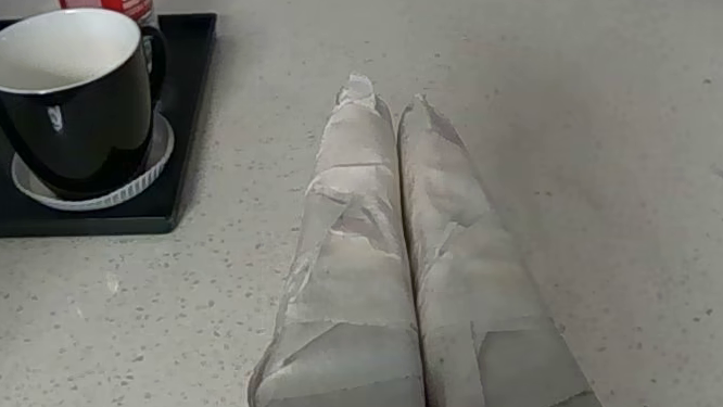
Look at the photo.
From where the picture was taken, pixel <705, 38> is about 57.3 cm away.
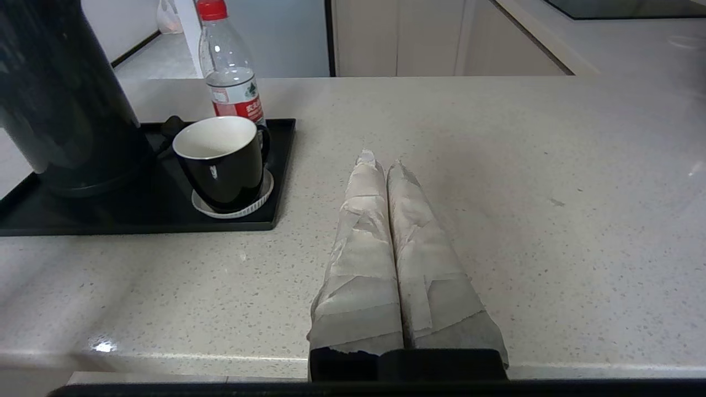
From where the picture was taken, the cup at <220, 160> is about 37.3 cm away.
